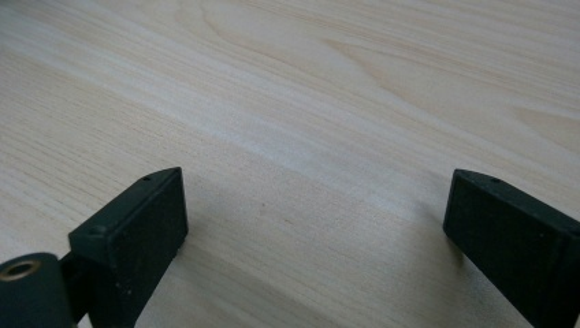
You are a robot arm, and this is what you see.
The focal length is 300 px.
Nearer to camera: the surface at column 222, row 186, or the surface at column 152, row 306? The surface at column 152, row 306.
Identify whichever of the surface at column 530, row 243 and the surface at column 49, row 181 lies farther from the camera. The surface at column 49, row 181.
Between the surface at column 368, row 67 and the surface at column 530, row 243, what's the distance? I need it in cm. 9.6 cm.
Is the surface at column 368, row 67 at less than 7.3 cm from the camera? No.
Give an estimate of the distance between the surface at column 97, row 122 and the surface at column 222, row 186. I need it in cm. 6.1 cm.
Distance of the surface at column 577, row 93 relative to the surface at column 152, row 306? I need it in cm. 18.4 cm.
